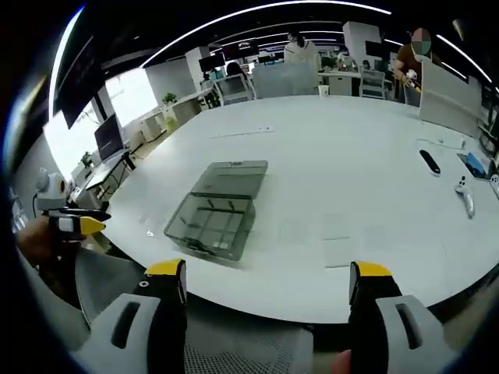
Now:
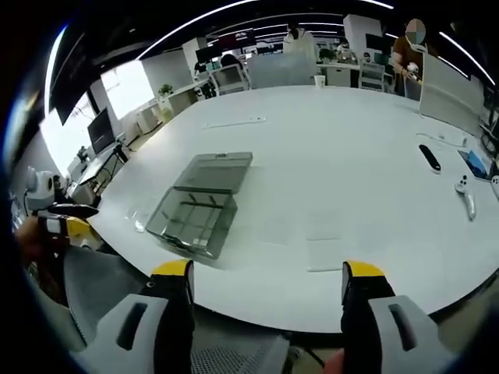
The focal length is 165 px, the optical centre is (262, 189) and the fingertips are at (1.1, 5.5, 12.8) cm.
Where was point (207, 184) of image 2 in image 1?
[225, 190]
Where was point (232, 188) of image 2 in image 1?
[251, 194]
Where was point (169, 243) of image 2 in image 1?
[189, 246]
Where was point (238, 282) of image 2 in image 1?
[260, 280]
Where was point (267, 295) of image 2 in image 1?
[287, 291]
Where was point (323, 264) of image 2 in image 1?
[338, 261]
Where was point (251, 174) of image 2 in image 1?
[267, 181]
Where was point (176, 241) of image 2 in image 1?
[198, 245]
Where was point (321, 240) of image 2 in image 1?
[334, 240]
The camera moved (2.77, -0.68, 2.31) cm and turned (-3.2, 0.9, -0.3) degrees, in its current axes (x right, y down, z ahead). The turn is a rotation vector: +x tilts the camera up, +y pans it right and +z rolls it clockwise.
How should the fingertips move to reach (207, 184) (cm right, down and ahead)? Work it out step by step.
Same point in image 1: (225, 190)
Lens distortion: too large to triangulate
Depth by eye: about 33.6 cm
Right of the camera: about -11.7 cm
Down from the camera: about -1.1 cm
From the fingertips = (right, down, depth) - fingertips = (-11.7, -1.1, 33.6) - (1.1, 5.5, 12.8) = (-12.8, -6.6, 20.8) cm
Is that point where the fingertips would close? no
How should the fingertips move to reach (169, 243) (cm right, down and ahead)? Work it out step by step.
Same point in image 1: (189, 246)
Lens distortion: too large to triangulate
Depth by eye: about 27.0 cm
Right of the camera: about -18.1 cm
Down from the camera: about 10.5 cm
From the fingertips = (right, down, depth) - fingertips = (-18.1, 10.5, 27.0) - (1.1, 5.5, 12.8) = (-19.2, 5.0, 14.2) cm
Is that point where the fingertips would close? no
